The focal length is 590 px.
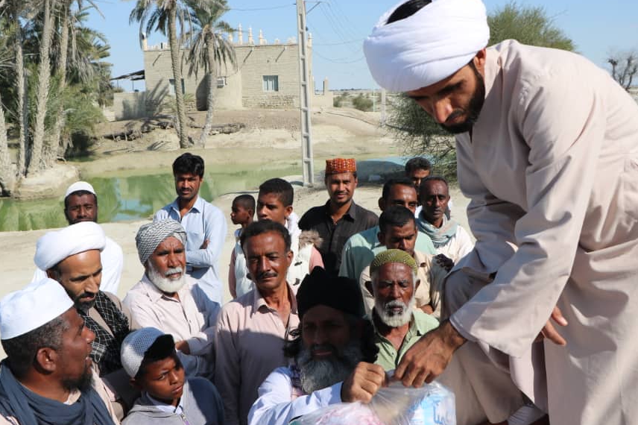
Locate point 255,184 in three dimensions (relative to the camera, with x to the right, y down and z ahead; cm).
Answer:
(-313, -137, 2888)

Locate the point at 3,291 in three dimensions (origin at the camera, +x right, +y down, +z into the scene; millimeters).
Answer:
(-5414, 1360, 9884)

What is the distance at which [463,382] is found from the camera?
7.17 feet

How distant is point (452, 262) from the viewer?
4416 millimetres

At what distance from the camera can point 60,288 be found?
7.50ft

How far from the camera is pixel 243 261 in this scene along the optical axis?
4542 mm

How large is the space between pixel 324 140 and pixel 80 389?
39.6 m

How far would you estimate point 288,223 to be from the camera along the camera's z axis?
5.17 metres

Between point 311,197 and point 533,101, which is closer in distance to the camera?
point 533,101

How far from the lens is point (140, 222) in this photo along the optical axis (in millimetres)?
15536

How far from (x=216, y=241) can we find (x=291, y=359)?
2.60 meters

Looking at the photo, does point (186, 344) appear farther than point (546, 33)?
No

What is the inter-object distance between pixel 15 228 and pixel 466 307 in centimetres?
2294

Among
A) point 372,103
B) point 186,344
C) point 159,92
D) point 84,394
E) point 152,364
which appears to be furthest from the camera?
point 372,103

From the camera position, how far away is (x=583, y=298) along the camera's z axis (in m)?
1.95

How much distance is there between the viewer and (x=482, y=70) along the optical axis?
1.91 meters

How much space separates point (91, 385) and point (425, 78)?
178cm

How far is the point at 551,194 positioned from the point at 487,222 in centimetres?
49

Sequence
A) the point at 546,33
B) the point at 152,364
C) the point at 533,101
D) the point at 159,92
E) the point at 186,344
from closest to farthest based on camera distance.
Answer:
the point at 533,101, the point at 152,364, the point at 186,344, the point at 546,33, the point at 159,92

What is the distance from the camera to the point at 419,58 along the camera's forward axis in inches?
70.6

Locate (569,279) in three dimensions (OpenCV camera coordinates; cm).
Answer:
(82, 22, 196)

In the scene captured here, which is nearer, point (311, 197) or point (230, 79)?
point (311, 197)

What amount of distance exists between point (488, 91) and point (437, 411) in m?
1.00
